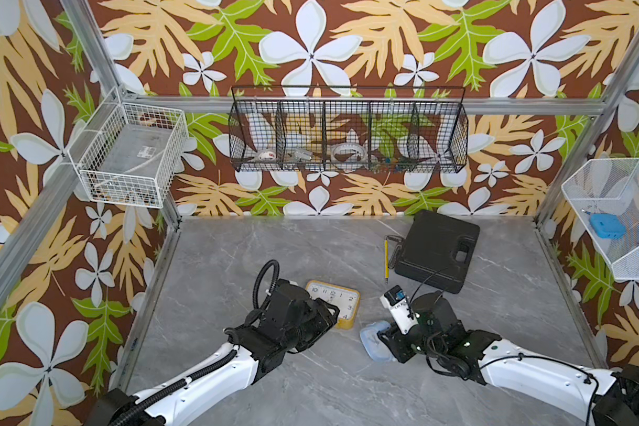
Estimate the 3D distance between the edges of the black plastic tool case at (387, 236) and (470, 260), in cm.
24.9
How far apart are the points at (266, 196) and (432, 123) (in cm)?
54.1
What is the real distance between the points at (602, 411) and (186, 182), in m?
1.117
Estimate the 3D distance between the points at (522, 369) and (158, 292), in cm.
92.8
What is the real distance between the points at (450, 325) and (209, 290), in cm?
67.2
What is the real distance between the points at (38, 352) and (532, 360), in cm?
83.5
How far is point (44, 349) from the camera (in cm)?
71.0
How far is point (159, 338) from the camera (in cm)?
97.0
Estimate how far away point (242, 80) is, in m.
0.919
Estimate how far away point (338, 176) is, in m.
1.146
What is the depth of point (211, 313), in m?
1.015
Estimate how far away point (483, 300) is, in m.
1.051
